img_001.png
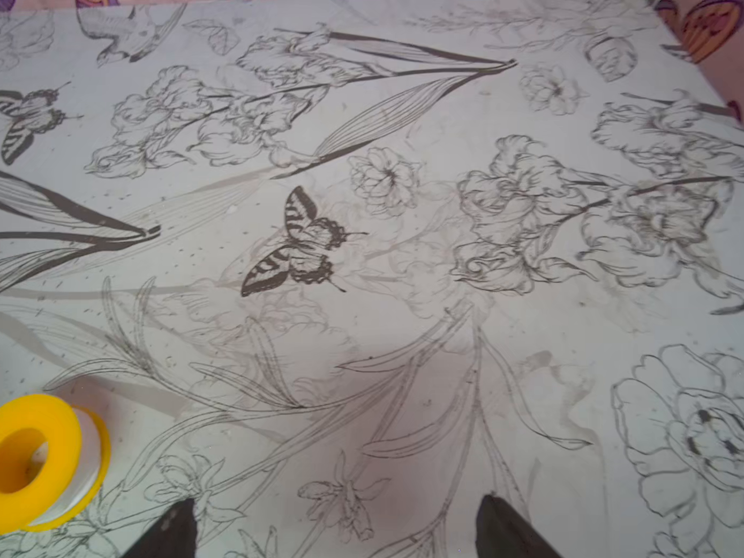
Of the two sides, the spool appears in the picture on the left.
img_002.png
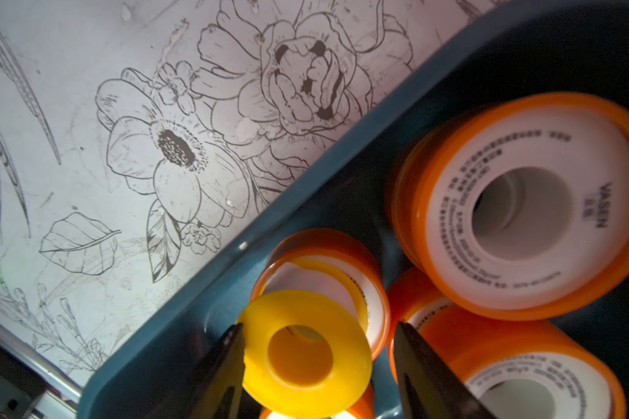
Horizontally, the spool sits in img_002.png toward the right.
